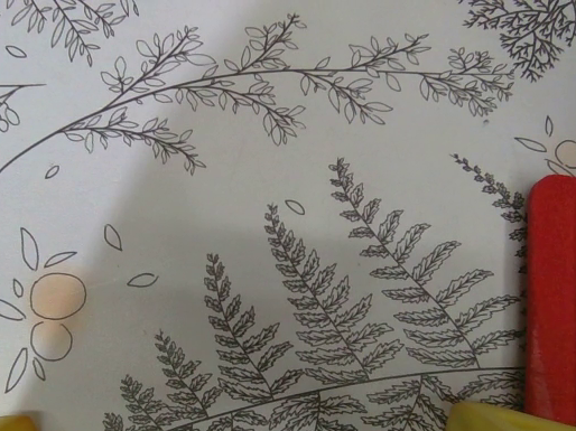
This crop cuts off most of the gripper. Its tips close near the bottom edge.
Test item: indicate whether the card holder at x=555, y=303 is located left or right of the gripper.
I'd say right.
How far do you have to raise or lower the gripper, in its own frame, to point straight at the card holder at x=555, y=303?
The gripper should go 2.4 centimetres up.
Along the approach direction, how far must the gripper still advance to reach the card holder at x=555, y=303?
1.2 centimetres forward.
